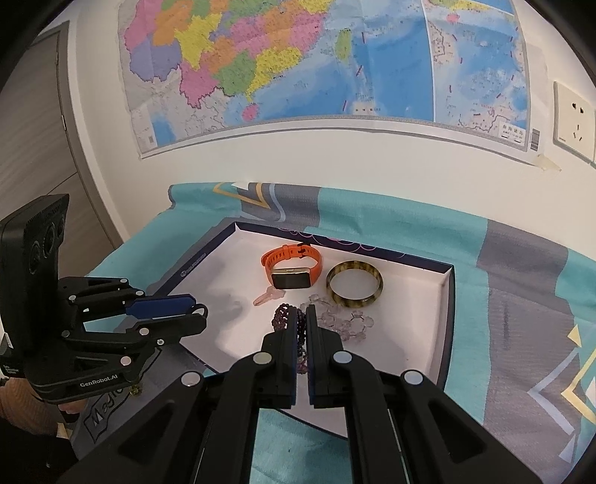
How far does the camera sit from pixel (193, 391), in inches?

2.3 inches or so.

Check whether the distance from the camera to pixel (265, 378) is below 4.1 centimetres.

no

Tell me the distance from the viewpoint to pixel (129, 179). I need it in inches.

Approximately 27.7 inches.

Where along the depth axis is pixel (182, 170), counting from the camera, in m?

It's about 0.493 metres away.

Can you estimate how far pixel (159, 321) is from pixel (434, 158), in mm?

About 333 millimetres.

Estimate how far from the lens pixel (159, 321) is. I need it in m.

Its depth is about 0.131 metres.

